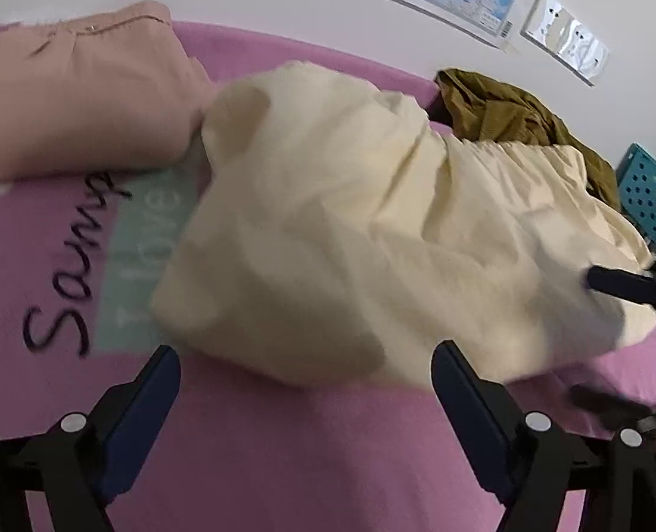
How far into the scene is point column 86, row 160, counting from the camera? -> 7.1 inches
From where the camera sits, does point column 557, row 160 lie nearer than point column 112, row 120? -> no
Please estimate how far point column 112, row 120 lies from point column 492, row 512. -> 12.0 inches
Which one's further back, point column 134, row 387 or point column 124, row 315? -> point column 124, row 315
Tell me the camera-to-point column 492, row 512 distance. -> 5.4 inches
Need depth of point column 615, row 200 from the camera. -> 17.8 inches
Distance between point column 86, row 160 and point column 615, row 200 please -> 26.5 inches
